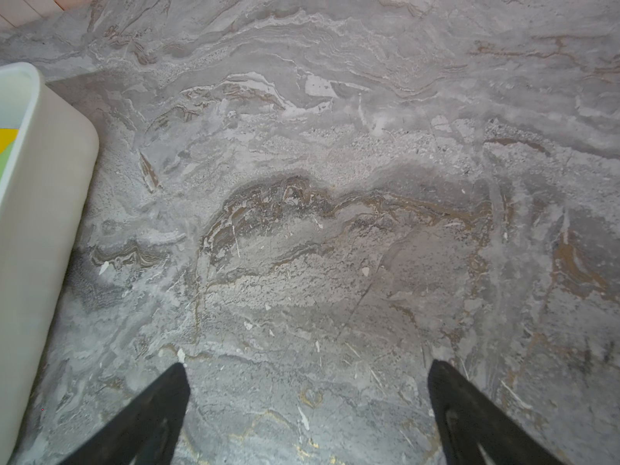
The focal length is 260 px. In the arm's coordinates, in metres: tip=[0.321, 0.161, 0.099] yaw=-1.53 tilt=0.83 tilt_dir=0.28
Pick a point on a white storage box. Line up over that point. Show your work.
White storage box: pixel (10, 288)
Spot straight below the gripper: (346, 354)
Gap right in the image ≈ -0.245 m
Gap up in the image ≈ 0.041 m
Image right, in the arm's axes = (cos(yaw), sin(yaw)) = (cos(-1.53), sin(-1.53)) = (0.041, -0.999)
Image up, in the arm's axes = (-sin(yaw), cos(yaw)) = (0.999, 0.041)
Move = gap right * image right + gap up * image up = -0.245 * (0.041, -0.999) + 0.041 * (0.999, 0.041) = (0.031, 0.246) m
Target = tip + move = (0.321, 0.161) + (0.031, 0.246) = (0.352, 0.407) m
Distance to move = sqrt(0.031^2 + 0.246^2) = 0.248 m
Lined up before moving (within 0.02 m)? 0.248 >= 0.02, so no
